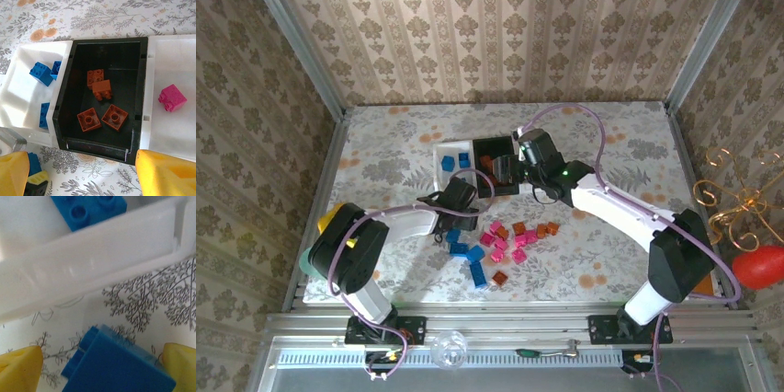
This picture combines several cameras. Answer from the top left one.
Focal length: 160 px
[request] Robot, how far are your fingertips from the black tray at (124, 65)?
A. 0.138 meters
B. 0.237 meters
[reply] B
